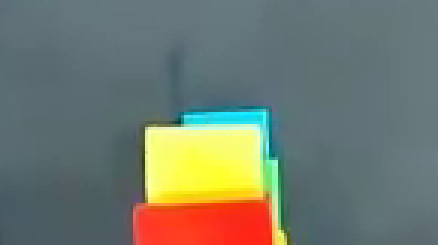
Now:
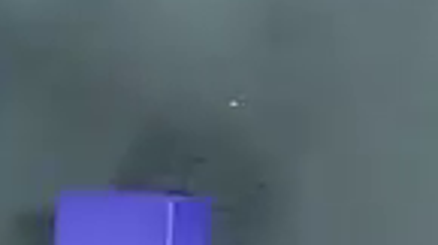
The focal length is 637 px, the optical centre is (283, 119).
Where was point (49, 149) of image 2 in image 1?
out of view
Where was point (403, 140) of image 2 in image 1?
out of view
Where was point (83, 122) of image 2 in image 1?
out of view
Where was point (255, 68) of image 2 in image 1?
out of view
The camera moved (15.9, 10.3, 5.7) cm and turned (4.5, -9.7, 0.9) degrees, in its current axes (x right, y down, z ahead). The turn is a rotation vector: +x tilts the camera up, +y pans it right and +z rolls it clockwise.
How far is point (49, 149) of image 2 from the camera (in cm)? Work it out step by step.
Same point in image 1: out of view, so can't triangulate
Estimated depth ≈ 17.4 cm
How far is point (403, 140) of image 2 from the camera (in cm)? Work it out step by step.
Same point in image 1: out of view, so can't triangulate
Estimated depth ≈ 16.0 cm
